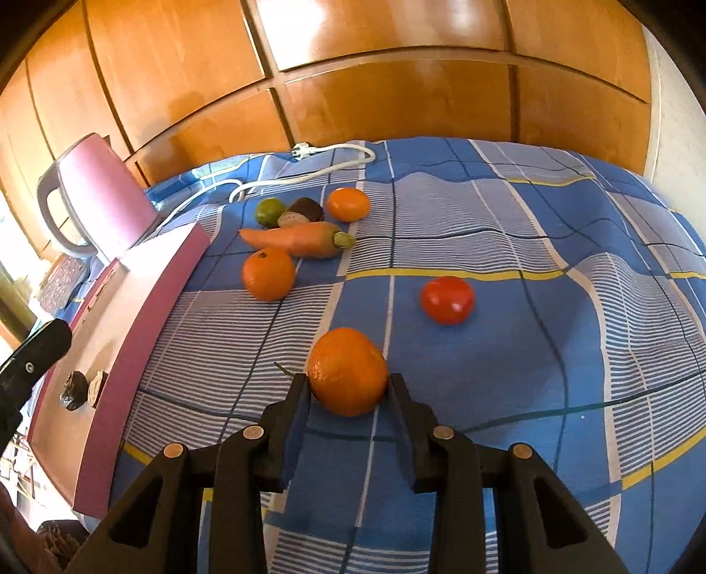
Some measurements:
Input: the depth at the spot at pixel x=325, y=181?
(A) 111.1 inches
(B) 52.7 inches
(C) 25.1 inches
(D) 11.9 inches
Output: D
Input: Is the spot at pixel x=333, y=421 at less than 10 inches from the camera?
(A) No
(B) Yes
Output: B
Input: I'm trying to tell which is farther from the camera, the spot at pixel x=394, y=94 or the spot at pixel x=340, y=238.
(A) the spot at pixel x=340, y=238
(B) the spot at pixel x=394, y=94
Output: B
